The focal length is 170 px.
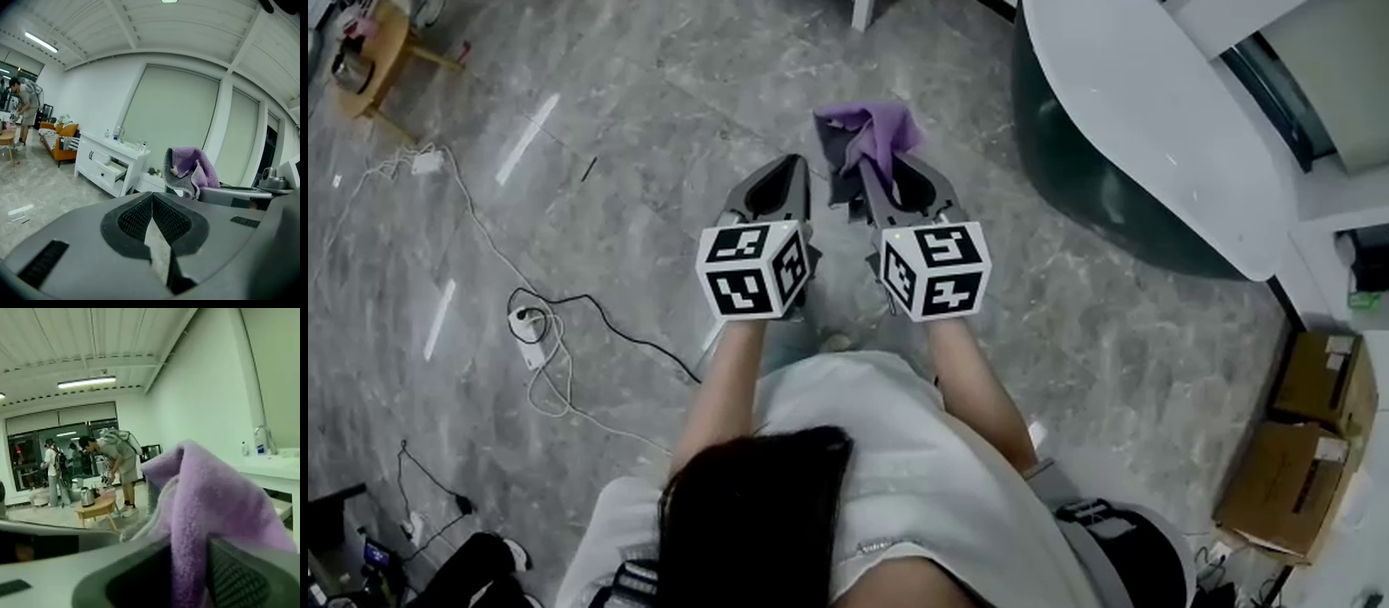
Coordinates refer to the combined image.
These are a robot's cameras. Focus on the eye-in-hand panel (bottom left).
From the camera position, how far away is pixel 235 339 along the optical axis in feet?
4.47

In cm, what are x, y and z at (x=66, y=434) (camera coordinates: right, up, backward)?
(-237.8, 64.5, -487.0)

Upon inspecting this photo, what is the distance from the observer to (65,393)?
471.1 centimetres

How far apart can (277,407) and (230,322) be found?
1048 millimetres

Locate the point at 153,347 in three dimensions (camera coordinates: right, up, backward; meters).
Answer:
(-0.021, 2.127, -3.005)

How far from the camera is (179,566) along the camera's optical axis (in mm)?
94

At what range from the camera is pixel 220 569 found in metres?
0.08

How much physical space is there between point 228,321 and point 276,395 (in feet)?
3.20

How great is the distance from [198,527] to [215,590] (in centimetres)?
4.1

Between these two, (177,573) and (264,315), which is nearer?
(177,573)

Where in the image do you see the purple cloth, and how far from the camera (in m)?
(210, 507), 0.099 m

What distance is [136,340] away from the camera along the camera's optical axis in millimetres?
2717

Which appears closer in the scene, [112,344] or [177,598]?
[177,598]

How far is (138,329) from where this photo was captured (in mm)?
2386

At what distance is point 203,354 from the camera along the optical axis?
1.98 metres

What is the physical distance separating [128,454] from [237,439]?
155.3cm

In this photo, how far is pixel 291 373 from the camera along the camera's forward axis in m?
1.01

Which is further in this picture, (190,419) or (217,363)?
(190,419)
